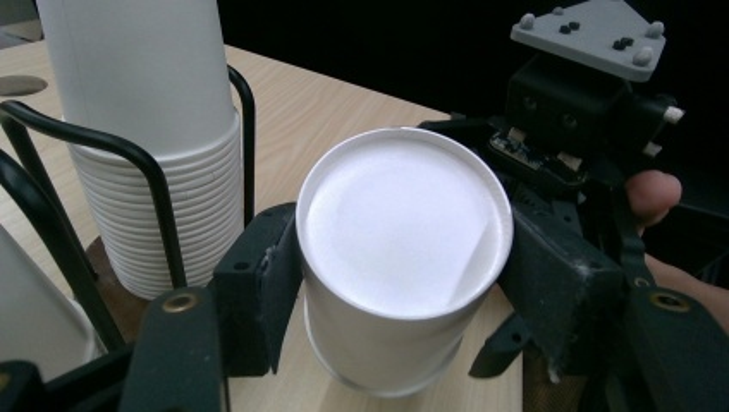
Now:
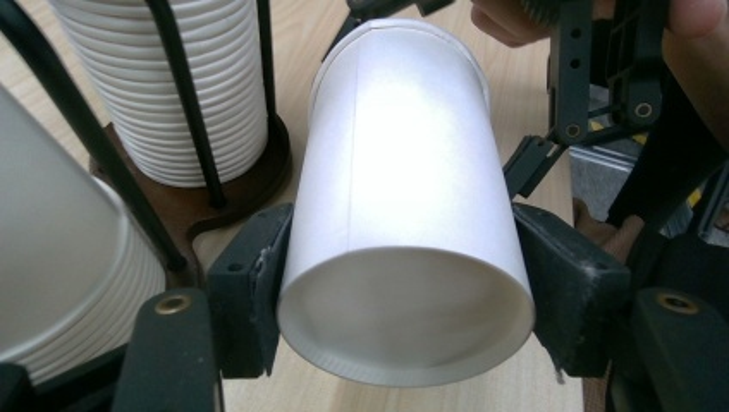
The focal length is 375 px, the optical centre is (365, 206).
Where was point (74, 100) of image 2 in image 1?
[68, 255]
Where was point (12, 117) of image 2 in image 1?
[14, 270]
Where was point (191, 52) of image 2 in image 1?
[177, 199]
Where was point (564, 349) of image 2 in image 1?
on the gripper
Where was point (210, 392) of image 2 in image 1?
on the gripper
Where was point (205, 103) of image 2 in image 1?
[183, 236]
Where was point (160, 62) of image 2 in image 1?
[149, 206]
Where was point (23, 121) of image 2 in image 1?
[22, 270]
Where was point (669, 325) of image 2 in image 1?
on the gripper
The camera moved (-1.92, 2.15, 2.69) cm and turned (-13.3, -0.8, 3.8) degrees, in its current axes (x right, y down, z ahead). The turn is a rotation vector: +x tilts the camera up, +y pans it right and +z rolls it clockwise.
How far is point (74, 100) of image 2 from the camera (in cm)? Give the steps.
Same point in image 1: (68, 255)
Lens distortion: small
Without the rotation = (68, 255) rotated by (13.3, 0.8, -3.8) degrees = (80, 187)
Shift in y = 187 - 100 = 87 px
Pixels from centre = 187 - 206 = -19 px
Depth = (focal length × move down - pixels from centre × move ahead) / shift = (375 × 2.15 - (-19) × 2.69) / 87 = (806.25 - (-51.11)) / 87 = 857.36 / 87 = 9.9 cm
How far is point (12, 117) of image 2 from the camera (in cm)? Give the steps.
Same point in image 1: (14, 270)
Lens distortion: small
Without the rotation = (14, 270) rotated by (13.3, 0.8, -3.8) degrees = (32, 204)
Shift in y = 204 - 117 = 87 px
Pixels from centre = 204 - 206 = -2 px
Depth = (focal length × move down - pixels from centre × move ahead) / shift = (375 × 2.15 - (-2) × 2.69) / 87 = (806.25 - (-5.38)) / 87 = 811.63 / 87 = 9.3 cm
